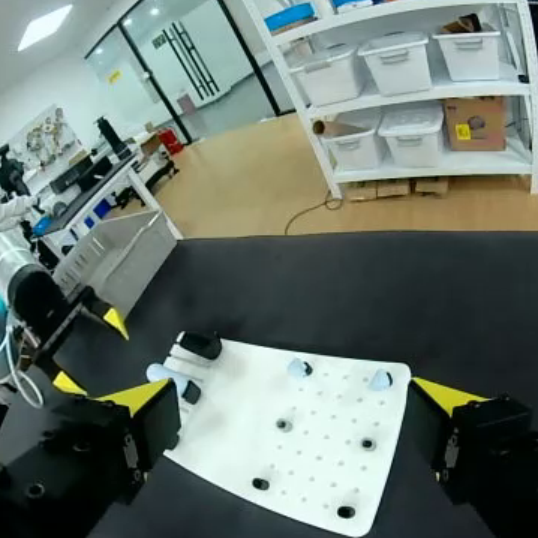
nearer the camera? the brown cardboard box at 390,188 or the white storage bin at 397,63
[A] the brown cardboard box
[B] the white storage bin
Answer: B
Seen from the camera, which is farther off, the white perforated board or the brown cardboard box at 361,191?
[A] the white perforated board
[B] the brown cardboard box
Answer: B
